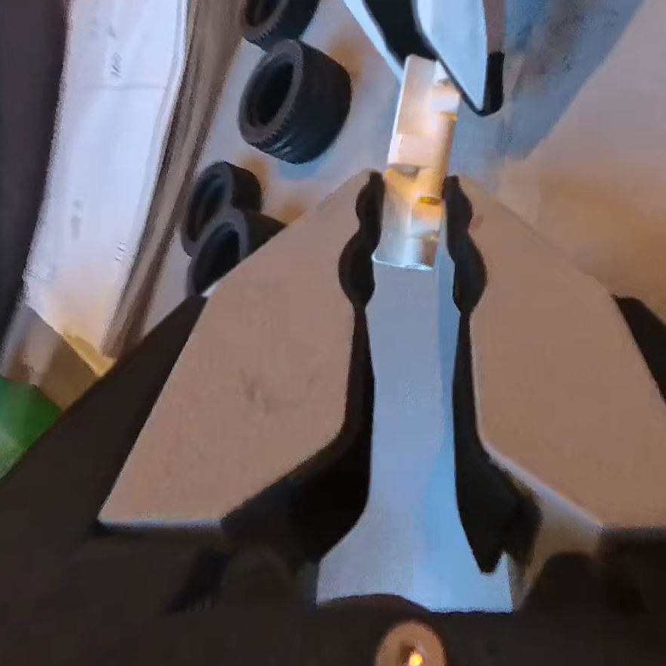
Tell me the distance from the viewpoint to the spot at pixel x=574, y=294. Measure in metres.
0.091 metres
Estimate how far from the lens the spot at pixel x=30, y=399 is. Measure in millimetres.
376 millimetres
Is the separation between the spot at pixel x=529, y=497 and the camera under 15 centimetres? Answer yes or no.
yes
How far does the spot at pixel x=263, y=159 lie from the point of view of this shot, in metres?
0.259 metres
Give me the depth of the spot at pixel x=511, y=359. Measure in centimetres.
8.3 centimetres
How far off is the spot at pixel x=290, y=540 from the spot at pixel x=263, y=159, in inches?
8.3 inches
